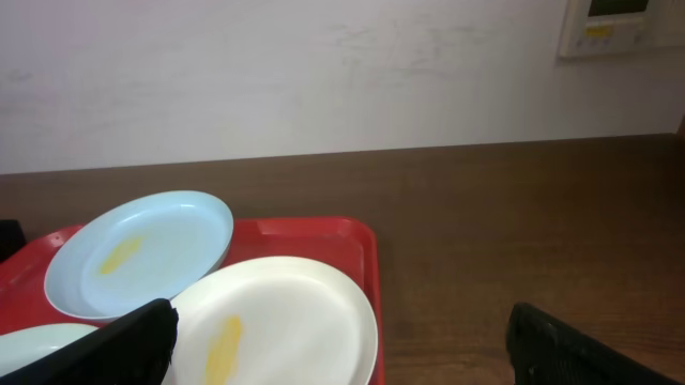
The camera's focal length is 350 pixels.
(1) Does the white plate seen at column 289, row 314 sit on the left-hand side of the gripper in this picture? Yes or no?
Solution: Yes
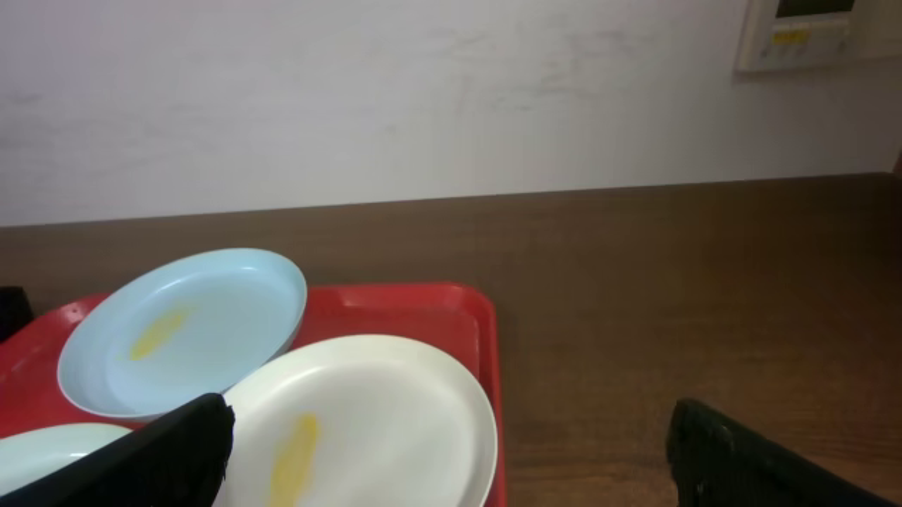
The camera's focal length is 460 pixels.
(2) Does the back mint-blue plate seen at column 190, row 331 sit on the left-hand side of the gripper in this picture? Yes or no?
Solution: Yes
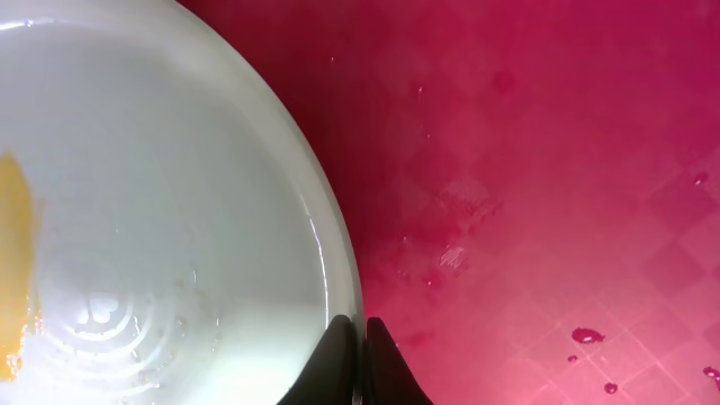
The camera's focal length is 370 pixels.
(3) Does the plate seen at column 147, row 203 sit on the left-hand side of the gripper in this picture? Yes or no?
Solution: Yes
